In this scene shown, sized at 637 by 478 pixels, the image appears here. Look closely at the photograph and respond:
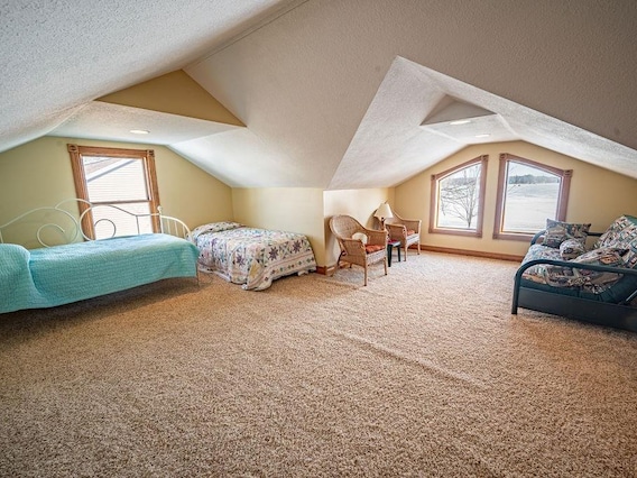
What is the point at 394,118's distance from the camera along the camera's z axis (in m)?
3.06

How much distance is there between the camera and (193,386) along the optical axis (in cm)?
197

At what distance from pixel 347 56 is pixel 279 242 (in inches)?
92.9

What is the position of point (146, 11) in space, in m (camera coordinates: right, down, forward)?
(-0.73, -0.96, 1.26)

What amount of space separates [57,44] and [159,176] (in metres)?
3.61

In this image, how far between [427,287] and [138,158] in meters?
4.38

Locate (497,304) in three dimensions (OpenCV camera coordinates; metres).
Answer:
(1.87, 0.69, 3.17)

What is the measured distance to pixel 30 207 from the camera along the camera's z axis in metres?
3.48

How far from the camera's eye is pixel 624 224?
3.28 metres

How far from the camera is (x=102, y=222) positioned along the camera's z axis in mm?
4094

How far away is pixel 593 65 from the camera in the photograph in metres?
1.57

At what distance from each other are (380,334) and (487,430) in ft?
3.53

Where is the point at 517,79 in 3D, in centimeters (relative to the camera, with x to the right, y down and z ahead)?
(122, -98, 186)

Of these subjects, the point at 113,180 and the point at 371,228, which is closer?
the point at 113,180

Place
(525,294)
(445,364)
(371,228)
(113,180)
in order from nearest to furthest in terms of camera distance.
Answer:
(445,364), (525,294), (113,180), (371,228)

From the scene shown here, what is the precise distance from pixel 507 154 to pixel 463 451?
180 inches

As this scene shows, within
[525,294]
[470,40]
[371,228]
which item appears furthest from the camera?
[371,228]

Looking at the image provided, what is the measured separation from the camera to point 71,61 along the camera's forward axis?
143cm

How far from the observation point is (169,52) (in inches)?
82.1

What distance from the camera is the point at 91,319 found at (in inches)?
118

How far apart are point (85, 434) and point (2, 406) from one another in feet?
2.33

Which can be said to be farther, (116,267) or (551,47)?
(116,267)
